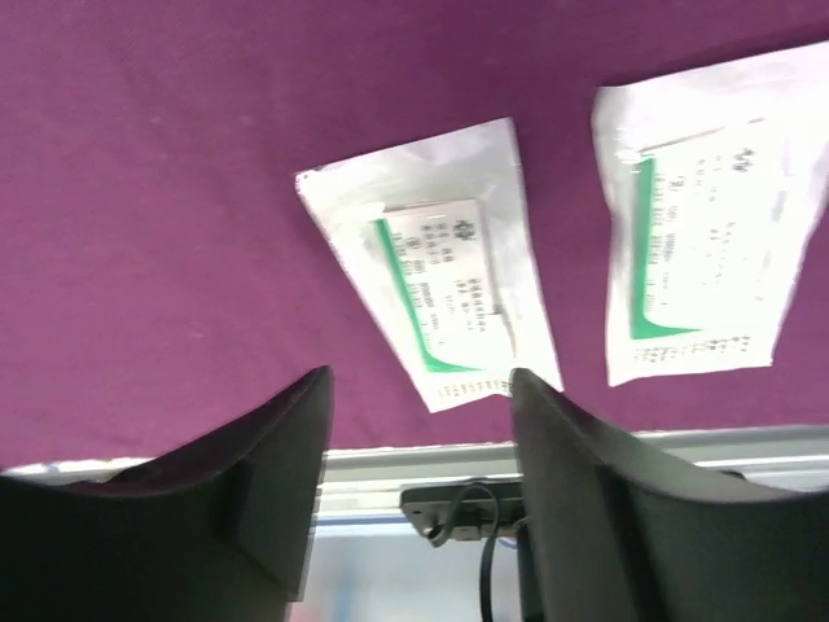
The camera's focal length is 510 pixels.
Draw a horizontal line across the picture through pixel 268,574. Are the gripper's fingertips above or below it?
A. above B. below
A. above

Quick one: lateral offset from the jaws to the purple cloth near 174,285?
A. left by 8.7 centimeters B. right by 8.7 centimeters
A. left by 8.7 centimeters

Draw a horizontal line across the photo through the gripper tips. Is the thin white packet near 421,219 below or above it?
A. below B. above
B. above

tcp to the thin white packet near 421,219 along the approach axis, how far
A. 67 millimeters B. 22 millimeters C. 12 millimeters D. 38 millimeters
D. 38 millimeters

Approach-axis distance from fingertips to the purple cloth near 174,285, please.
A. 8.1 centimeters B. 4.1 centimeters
B. 4.1 centimeters

